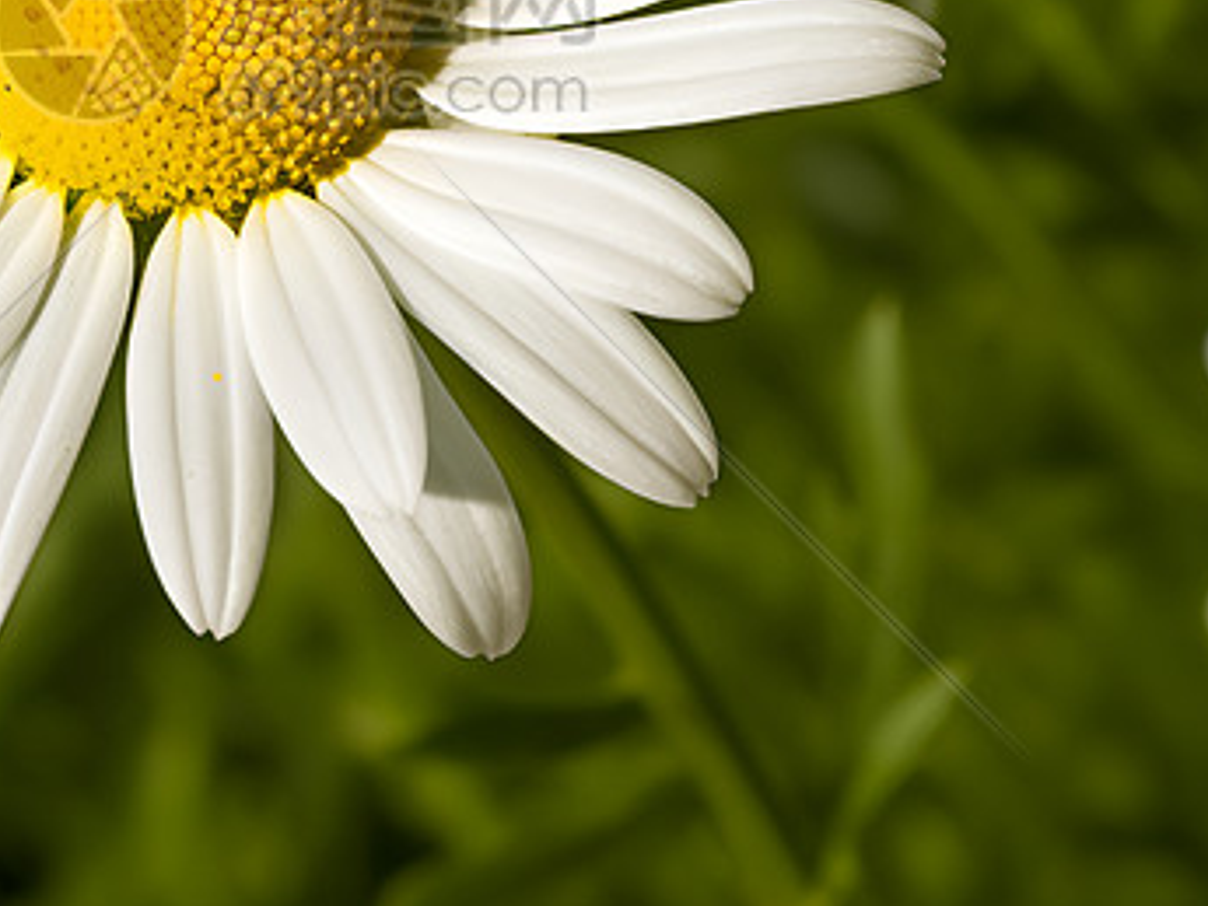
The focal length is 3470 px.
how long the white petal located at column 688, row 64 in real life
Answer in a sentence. I'd say 1.8 cm.
